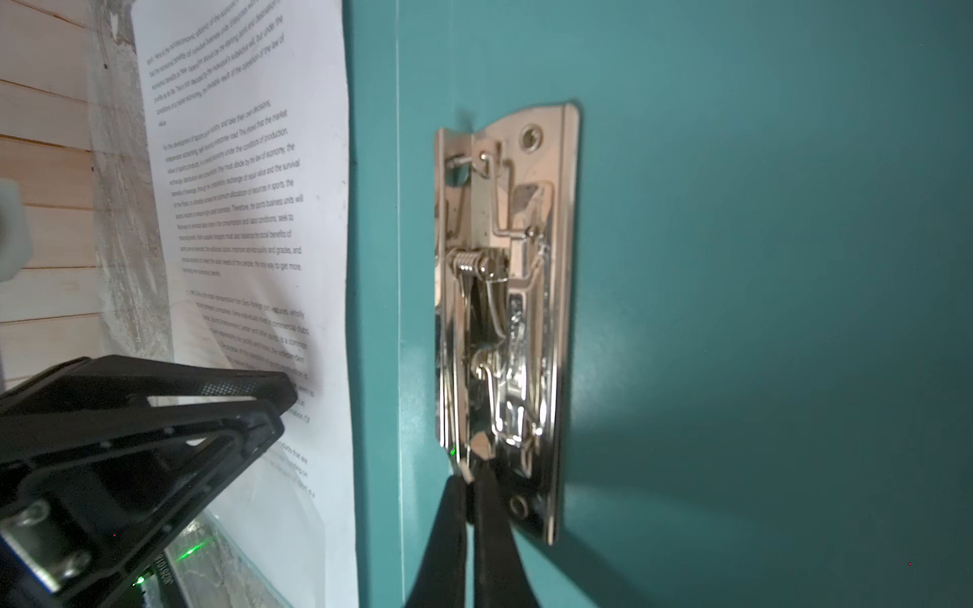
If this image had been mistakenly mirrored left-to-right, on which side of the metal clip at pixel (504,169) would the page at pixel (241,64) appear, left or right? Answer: Right.
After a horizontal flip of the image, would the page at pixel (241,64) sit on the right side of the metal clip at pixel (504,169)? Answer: Yes.
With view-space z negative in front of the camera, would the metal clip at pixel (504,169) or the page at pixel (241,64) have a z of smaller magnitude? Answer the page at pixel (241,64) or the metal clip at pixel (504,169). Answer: The metal clip.
